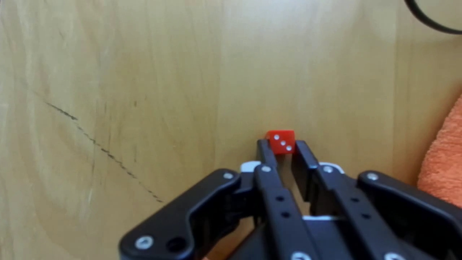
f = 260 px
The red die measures 1.6cm across.
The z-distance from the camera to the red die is 16.7cm.
